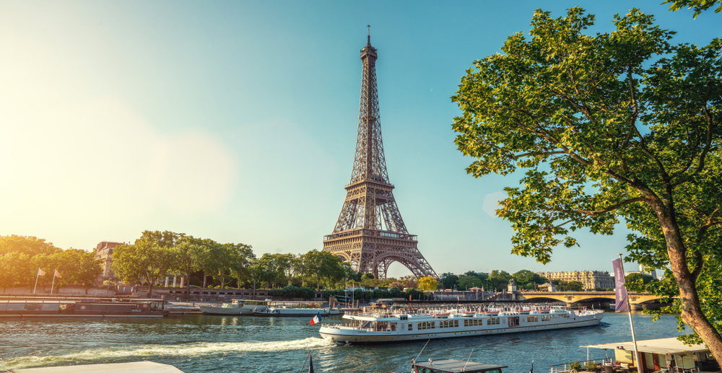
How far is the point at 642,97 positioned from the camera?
11.7m

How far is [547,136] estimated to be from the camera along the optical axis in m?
12.1

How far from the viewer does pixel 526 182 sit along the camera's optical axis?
1259 centimetres

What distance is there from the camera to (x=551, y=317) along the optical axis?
59.1 meters

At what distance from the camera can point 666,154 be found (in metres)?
13.2

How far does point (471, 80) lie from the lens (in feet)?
42.1

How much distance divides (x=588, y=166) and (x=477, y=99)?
3537 mm

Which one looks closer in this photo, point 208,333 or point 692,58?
point 692,58

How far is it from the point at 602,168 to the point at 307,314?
2678 inches

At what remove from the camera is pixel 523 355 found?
36594 mm

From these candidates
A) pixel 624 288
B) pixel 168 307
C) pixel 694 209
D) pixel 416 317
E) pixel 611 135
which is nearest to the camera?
pixel 611 135

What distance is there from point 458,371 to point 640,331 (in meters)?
53.9

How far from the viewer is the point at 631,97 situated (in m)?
12.0

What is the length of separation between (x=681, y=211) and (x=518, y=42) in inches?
297

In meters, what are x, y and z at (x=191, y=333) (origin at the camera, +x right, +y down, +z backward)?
(-16.93, 14.73, -41.16)

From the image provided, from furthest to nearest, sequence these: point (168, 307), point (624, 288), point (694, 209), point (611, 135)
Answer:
point (168, 307), point (624, 288), point (694, 209), point (611, 135)

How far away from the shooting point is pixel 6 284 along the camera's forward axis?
261ft

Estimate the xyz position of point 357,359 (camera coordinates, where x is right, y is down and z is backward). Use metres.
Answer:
(-0.32, 13.75, -32.66)

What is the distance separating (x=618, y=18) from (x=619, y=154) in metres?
4.42

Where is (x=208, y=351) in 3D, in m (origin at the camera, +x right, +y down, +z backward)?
(-11.61, 12.57, -31.30)

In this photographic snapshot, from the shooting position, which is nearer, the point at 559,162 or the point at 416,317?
the point at 559,162

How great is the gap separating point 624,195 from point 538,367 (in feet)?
70.2

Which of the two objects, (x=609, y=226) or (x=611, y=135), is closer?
(x=611, y=135)
